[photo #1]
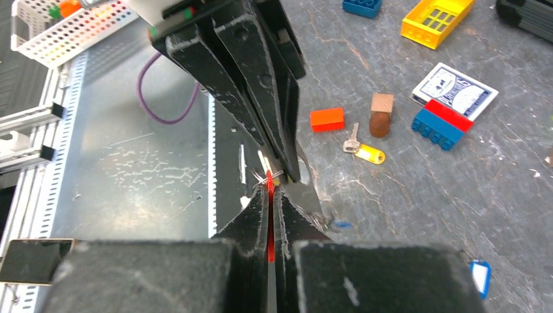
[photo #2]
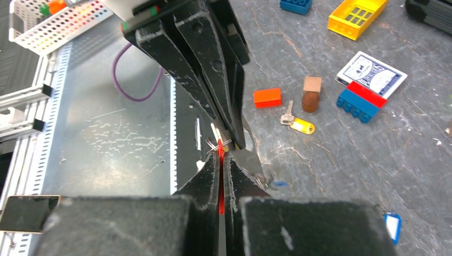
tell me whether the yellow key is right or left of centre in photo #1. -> Right
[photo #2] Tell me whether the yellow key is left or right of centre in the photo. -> Right
